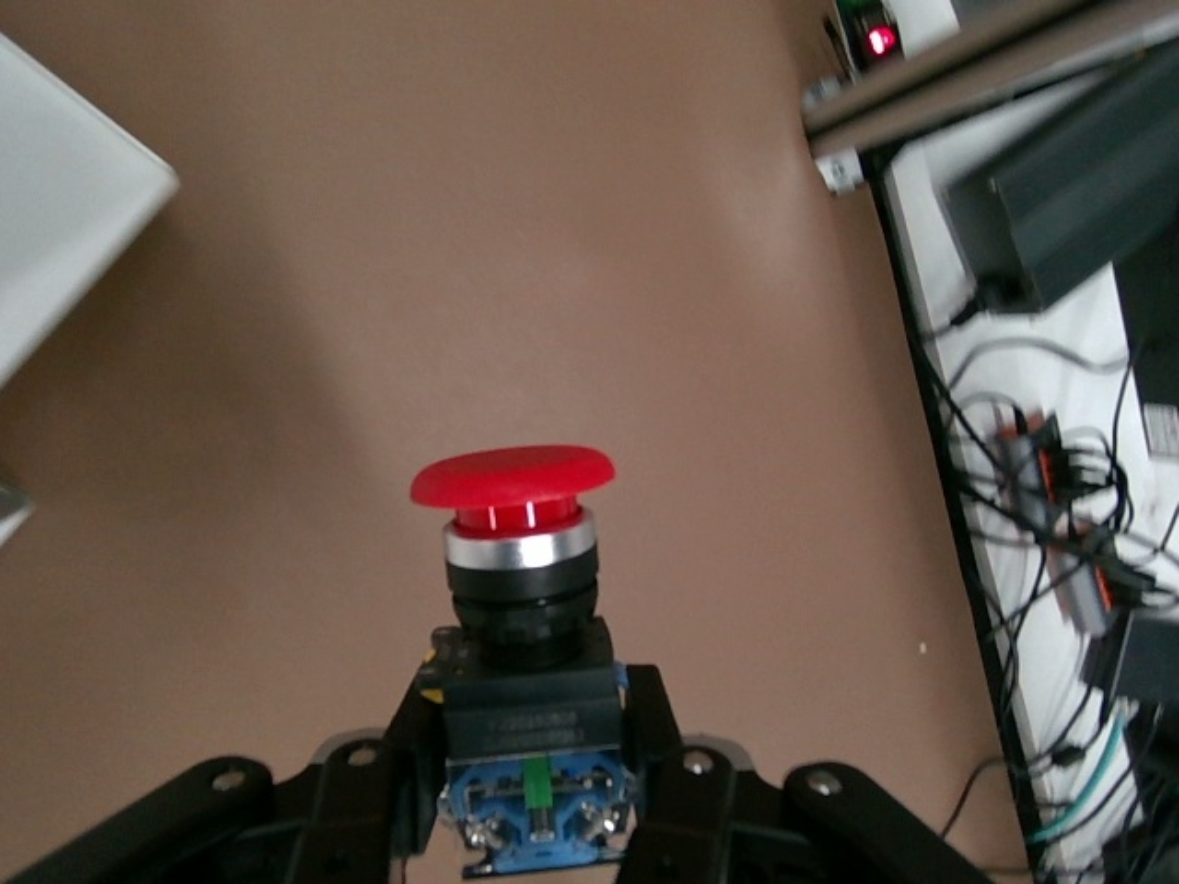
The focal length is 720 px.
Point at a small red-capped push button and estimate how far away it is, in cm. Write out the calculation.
Location: (505, 492)
Edge pixels: (415, 502), (606, 481)
Size in the image = √((606 − 415)² + (502 − 481)²) = 192 px
Real size ≈ 3.5 cm
Distance = focal length × real size ÷ size in the image = 720 × 3.5 ÷ 192 = 13.1 cm
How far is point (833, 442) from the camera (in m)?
0.572
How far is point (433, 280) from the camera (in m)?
0.465
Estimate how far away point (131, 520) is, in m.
0.431
